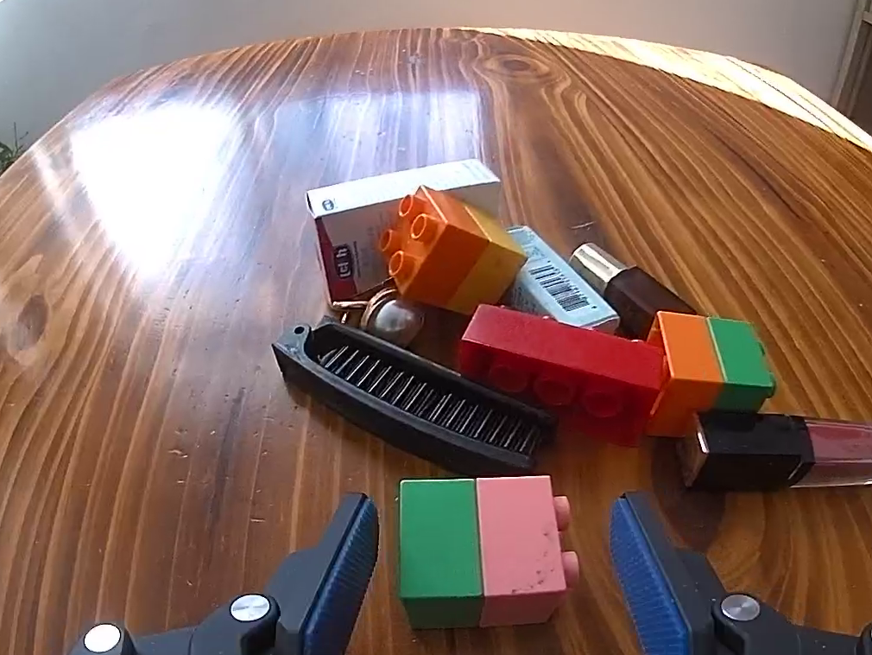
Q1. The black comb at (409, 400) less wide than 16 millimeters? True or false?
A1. False

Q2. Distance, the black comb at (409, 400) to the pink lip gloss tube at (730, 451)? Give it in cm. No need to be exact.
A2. 10 centimeters

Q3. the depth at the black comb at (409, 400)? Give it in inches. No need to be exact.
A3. 7 inches

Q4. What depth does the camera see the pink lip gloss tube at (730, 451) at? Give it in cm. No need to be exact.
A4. 15 centimeters

